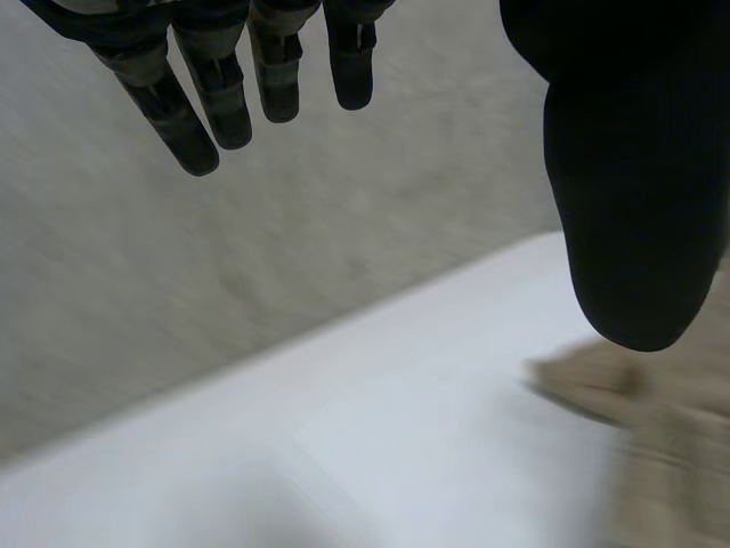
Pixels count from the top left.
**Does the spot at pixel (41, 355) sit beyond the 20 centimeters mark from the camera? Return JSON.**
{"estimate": true}

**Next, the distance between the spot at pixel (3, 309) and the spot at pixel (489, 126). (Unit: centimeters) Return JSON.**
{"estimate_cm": 74.6}

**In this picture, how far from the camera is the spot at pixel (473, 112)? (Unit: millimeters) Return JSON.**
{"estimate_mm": 767}

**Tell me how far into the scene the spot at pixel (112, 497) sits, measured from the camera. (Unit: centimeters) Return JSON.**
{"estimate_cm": 38.4}

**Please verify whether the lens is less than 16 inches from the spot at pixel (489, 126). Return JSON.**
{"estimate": false}

